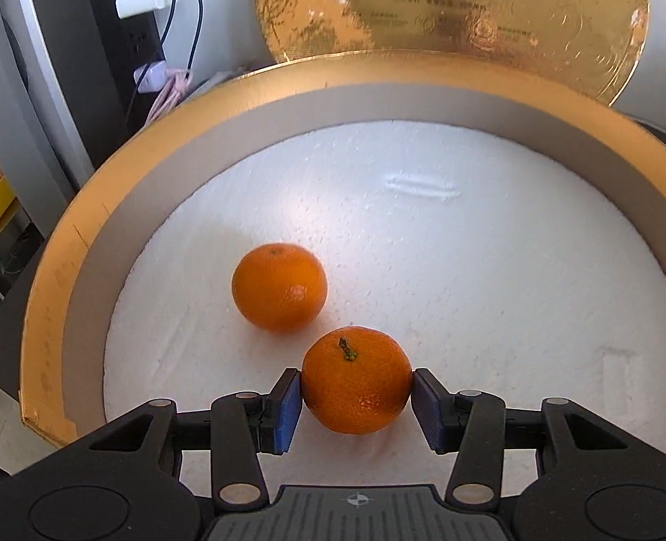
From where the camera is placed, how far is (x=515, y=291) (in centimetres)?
20.4

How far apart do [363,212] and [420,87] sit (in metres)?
0.129

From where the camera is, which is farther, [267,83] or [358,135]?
[358,135]

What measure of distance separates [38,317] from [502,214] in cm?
27.0

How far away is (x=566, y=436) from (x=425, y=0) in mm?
338

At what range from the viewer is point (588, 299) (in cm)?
19.4

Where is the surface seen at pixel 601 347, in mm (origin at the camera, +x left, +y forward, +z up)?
(-141, 174, -40)

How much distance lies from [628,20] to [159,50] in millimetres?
529

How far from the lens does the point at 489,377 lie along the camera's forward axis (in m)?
0.175

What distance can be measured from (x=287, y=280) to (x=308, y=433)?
6.9 centimetres

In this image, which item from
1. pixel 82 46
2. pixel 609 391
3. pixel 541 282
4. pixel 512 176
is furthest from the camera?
pixel 82 46

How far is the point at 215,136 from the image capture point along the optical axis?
282 mm

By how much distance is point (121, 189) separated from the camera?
22.5cm

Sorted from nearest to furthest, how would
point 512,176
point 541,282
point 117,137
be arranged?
point 541,282
point 512,176
point 117,137

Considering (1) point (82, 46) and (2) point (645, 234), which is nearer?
(2) point (645, 234)

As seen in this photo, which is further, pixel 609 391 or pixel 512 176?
pixel 512 176

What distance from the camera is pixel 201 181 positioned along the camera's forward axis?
293 millimetres

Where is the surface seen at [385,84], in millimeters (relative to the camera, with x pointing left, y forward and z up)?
(-41, 301, 152)

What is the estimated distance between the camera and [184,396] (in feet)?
0.603

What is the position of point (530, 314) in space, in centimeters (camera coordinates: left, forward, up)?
(-10.5, 19.4, -2.3)

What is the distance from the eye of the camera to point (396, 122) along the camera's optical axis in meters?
0.322

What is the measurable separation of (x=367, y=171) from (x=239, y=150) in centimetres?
10.5

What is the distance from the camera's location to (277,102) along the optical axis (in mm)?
295
